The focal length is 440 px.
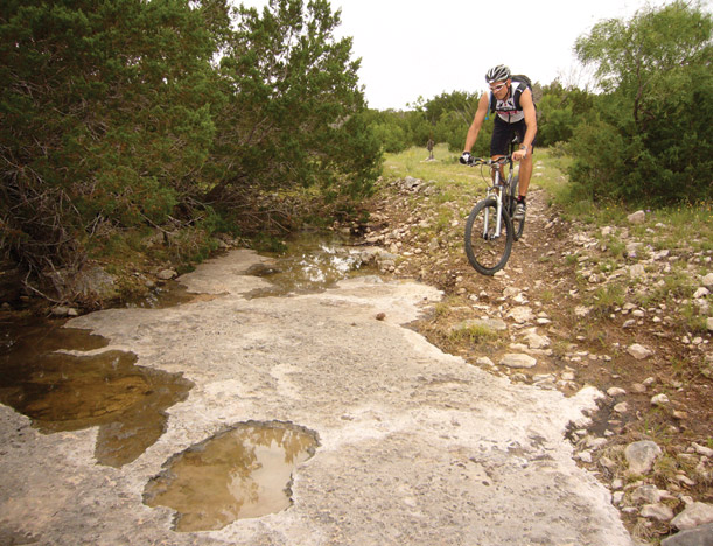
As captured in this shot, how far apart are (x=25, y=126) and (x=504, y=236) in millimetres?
5672

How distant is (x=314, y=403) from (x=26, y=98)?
358cm

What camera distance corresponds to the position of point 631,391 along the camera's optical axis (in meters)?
3.25

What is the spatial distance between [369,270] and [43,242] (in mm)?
4053

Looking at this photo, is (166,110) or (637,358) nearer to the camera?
(637,358)

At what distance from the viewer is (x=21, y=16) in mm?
3670

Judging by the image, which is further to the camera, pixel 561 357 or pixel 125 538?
pixel 561 357

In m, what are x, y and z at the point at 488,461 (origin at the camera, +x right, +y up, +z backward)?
(0.75, -1.08, -2.51)

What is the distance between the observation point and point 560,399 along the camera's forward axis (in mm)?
3180

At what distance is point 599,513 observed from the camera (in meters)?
2.16

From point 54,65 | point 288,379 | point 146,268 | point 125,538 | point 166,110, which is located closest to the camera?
point 125,538

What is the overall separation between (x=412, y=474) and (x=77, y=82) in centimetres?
439

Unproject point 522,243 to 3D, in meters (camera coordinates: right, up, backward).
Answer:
(2.50, 0.45, -6.64)

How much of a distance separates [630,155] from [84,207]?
7.08 meters

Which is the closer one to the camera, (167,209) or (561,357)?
(561,357)

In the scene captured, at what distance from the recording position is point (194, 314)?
460 cm

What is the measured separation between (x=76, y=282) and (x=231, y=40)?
15.3ft

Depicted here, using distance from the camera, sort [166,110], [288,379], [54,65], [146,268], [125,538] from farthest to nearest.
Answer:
[146,268], [166,110], [54,65], [288,379], [125,538]

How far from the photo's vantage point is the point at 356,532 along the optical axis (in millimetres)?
1997

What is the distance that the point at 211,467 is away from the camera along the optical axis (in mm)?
2414

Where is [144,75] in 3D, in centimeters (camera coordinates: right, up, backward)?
(-218, 203, -451)

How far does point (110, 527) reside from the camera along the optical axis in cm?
198

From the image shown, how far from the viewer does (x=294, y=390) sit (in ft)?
10.5
